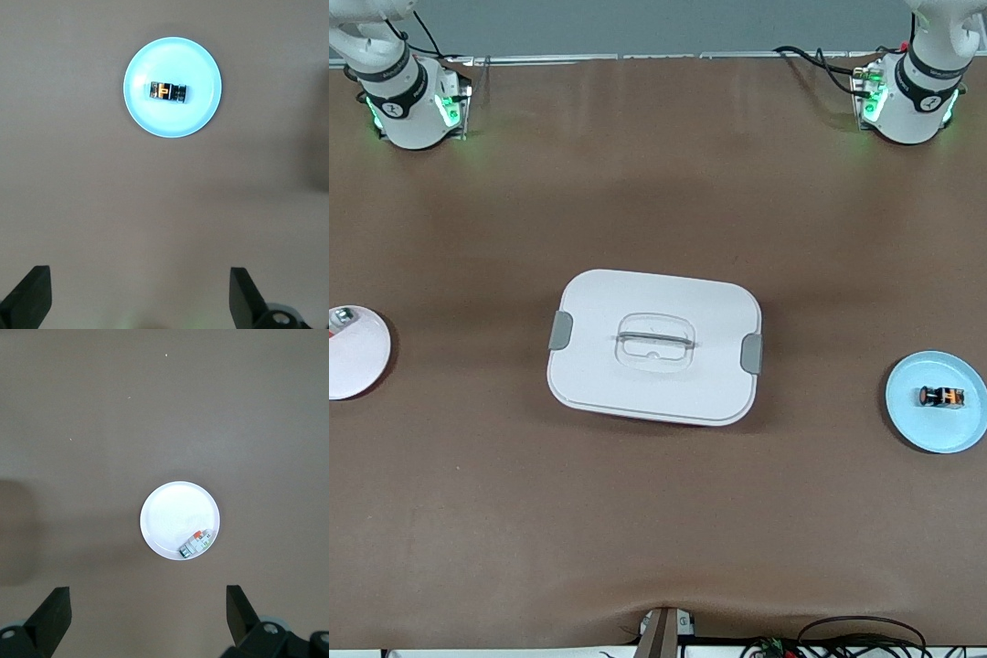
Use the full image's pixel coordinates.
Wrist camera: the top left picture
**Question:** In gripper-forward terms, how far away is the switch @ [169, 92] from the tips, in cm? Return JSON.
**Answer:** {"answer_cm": 41.0}

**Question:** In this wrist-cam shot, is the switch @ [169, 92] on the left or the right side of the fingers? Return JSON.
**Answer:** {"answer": "right"}

